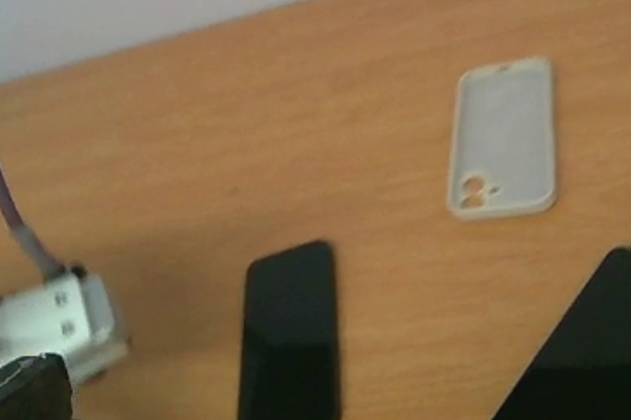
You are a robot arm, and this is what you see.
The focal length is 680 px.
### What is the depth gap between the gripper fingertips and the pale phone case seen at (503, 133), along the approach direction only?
40.0 cm

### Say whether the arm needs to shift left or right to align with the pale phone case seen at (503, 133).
Right

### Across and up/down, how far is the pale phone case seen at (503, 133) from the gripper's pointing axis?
9.2 cm to the right and 14.1 cm down

